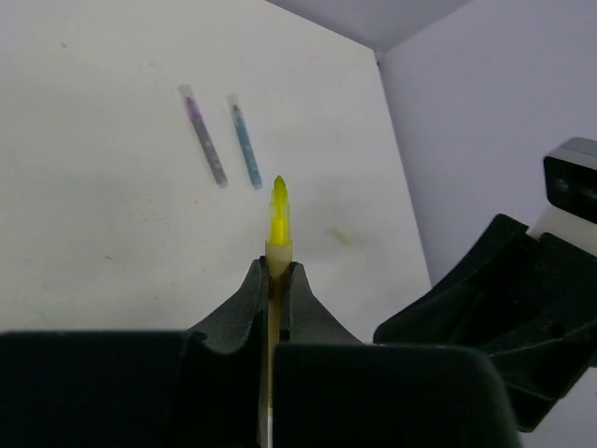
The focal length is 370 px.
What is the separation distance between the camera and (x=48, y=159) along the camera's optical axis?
0.298 meters

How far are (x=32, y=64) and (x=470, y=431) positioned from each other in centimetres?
39.2

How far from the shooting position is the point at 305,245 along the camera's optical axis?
1.651ft

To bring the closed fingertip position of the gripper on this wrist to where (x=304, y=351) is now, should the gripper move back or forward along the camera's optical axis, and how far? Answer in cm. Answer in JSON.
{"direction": "back", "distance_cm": 11.4}

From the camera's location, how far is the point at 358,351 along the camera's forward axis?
0.035 meters

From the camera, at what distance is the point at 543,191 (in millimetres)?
658

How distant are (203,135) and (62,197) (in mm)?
162

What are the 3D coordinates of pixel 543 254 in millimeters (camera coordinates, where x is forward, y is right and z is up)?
(224, 153, -17)

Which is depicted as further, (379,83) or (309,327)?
(379,83)

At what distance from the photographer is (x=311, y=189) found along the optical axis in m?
0.534

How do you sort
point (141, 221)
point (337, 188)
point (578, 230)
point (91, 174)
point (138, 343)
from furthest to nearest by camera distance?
point (337, 188)
point (141, 221)
point (91, 174)
point (578, 230)
point (138, 343)

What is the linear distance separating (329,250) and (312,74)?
0.290m

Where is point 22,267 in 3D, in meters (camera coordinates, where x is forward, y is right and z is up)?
(0.273, -0.207, -0.031)

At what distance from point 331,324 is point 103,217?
29.7 centimetres

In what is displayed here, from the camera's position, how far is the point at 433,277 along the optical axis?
2.659ft

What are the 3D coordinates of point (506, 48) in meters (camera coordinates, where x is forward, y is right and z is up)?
(0.668, 0.386, 0.330)

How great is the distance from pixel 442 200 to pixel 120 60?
652mm

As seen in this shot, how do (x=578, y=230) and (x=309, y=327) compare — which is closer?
(x=309, y=327)

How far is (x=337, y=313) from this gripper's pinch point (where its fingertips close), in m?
0.395

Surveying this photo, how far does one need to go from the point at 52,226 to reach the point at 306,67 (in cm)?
44.2

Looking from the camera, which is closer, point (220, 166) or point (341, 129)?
point (220, 166)

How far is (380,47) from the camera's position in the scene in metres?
0.786

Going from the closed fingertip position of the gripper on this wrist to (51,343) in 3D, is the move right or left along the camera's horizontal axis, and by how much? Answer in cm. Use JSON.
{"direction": "left", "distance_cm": 1.8}

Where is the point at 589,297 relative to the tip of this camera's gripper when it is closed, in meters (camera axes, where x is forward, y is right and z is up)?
(0.037, 0.157, -0.019)

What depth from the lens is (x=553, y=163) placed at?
21.8 centimetres

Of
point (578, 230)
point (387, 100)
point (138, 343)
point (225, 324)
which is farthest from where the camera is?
point (387, 100)

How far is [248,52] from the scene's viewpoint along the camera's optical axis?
49.3 centimetres
